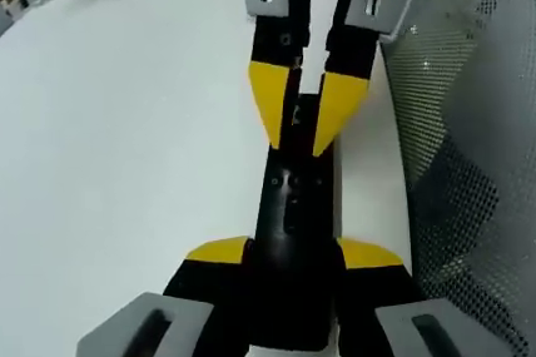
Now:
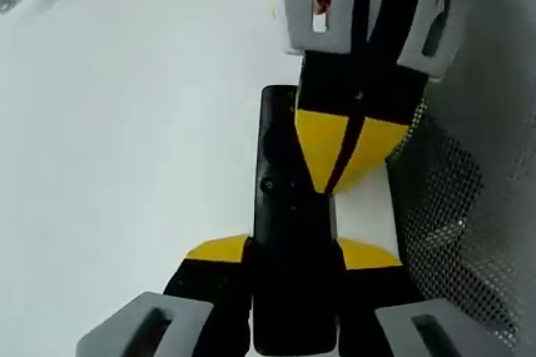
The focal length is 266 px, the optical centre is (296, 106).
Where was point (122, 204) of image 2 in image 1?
[137, 190]
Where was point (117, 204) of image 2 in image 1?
[132, 190]
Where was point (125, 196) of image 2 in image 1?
[143, 183]
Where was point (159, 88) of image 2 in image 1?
[188, 89]
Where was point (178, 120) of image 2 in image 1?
[203, 120]
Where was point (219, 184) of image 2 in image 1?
[236, 181]
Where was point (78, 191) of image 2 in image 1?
[95, 173]
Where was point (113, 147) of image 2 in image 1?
[137, 137]
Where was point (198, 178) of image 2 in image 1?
[216, 173]
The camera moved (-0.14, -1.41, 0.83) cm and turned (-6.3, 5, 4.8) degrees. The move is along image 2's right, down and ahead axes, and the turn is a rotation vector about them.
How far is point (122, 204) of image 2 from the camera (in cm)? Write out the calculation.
Match in image 1: (137, 190)
Lens distortion: too large to triangulate
Depth by eye ≈ 13.5 cm
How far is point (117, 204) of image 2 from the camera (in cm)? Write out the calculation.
Match in image 1: (132, 190)
Lens distortion: too large to triangulate
Depth by eye ≈ 13.5 cm
